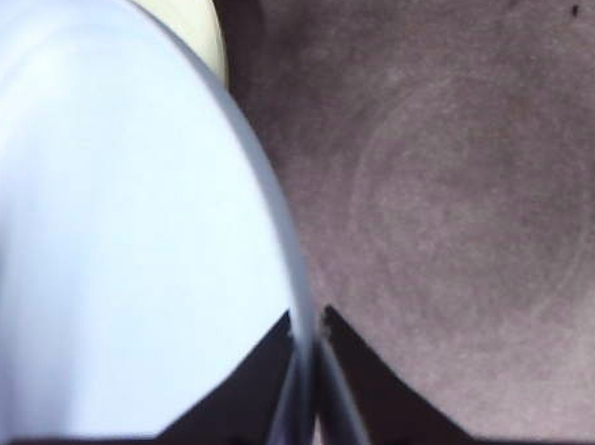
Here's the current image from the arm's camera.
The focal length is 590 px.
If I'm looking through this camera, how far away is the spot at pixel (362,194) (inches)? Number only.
10.6
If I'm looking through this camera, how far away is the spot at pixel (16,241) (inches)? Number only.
8.9
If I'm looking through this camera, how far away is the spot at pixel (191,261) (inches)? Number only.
6.5
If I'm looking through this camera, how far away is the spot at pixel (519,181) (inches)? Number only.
9.3
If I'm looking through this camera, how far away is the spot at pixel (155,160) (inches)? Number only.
6.7
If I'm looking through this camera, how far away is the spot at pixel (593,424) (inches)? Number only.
8.6
